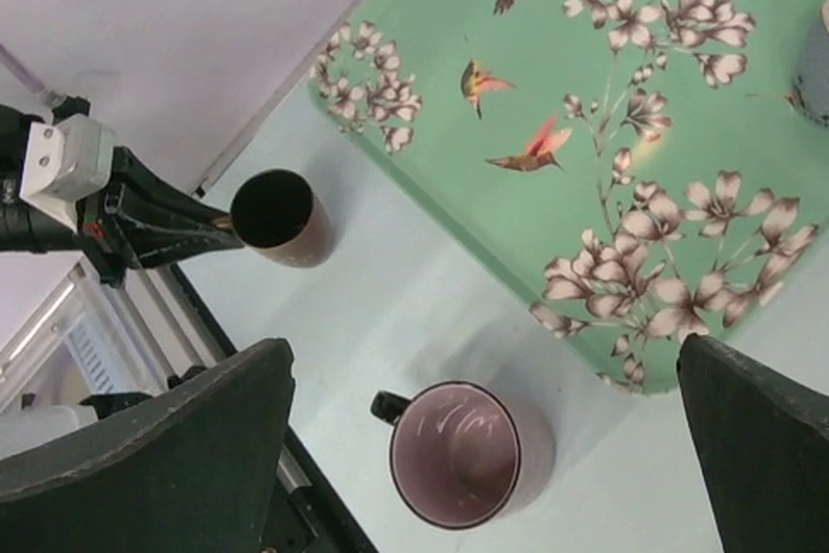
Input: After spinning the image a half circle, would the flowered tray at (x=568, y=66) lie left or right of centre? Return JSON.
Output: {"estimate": "left"}
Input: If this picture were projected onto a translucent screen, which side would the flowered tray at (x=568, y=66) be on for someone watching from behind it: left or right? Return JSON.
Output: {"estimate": "left"}
